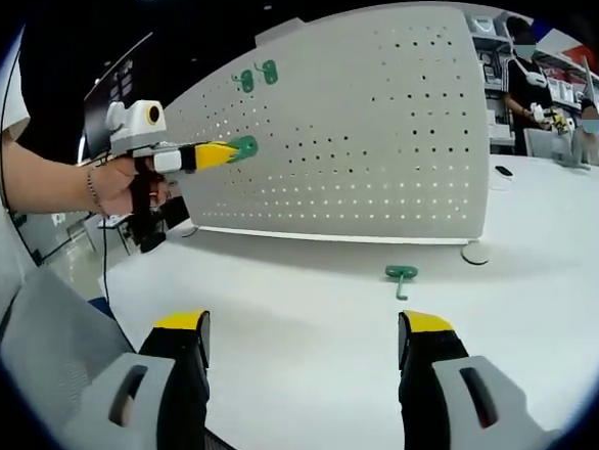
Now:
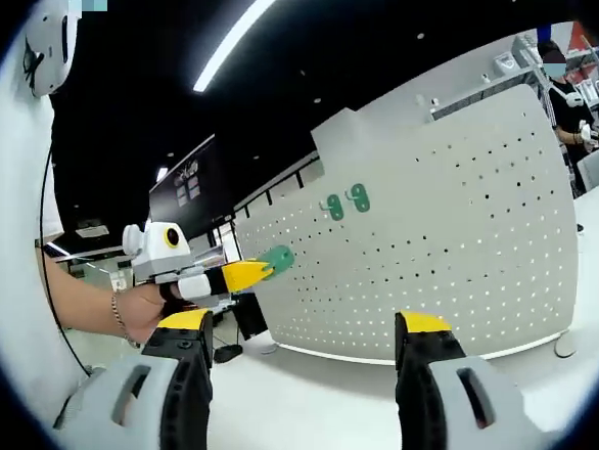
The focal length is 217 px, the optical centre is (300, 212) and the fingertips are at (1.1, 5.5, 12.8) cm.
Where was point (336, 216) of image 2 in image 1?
[247, 89]
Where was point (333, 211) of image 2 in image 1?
[245, 84]
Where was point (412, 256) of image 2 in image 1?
[328, 136]
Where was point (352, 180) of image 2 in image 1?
[265, 57]
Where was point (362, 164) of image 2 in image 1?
[278, 45]
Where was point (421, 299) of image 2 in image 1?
[337, 181]
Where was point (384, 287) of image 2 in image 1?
[301, 167]
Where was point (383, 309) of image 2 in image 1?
[300, 189]
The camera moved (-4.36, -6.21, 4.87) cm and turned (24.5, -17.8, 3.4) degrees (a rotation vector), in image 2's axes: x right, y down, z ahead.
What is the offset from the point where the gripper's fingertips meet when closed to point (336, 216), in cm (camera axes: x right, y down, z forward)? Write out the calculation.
Same point in image 1: (247, 89)
Lens distortion: too large to triangulate
Depth by eye ≈ 36.2 cm
Right of the camera = (x - centre x) * depth / focal length = (336 - 300) * 36.2 / 217 = 6.0 cm
Down from the camera = (y - centre y) * depth / focal length = (216 - 212) * 36.2 / 217 = 0.7 cm
Offset = (right, down, depth) - fingertips = (6.0, 0.7, 36.2) - (1.1, 5.5, 12.8) = (4.9, -4.8, 23.4) cm
Would the fingertips close on that exact spot? no
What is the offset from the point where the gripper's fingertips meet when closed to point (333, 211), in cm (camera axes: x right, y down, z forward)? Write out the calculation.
Same point in image 1: (245, 84)
Lens distortion: too large to triangulate
Depth by eye ≈ 36.5 cm
Right of the camera = (x - centre x) * depth / focal length = (333 - 300) * 36.5 / 217 = 5.6 cm
Down from the camera = (y - centre y) * depth / focal length = (211 - 212) * 36.5 / 217 = -0.2 cm
Offset = (right, down, depth) - fingertips = (5.6, -0.2, 36.5) - (1.1, 5.5, 12.8) = (4.5, -5.7, 23.7) cm
Would the fingertips close on that exact spot? no
